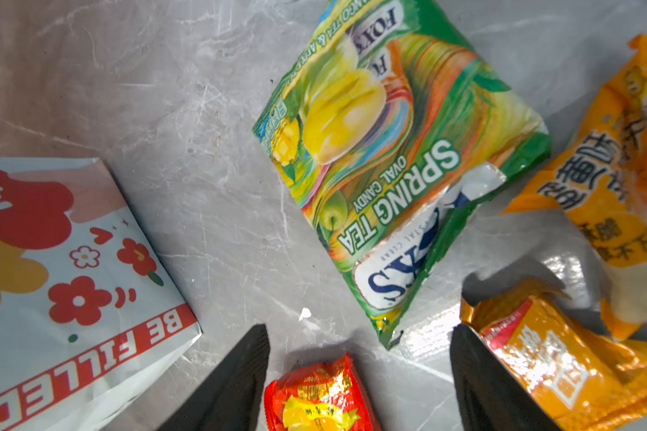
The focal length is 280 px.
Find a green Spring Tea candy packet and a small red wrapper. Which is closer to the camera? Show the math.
Green Spring Tea candy packet: at (399, 147), depth ≈ 11.8 cm
Small red wrapper: at (319, 398), depth ≈ 17.2 cm
Comparison: 11.8 < 17.2
Answer: green Spring Tea candy packet
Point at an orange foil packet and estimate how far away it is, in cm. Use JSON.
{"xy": [570, 368], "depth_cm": 10.8}
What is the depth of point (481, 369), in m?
0.072
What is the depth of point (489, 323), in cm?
12.3
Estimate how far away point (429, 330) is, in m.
0.157
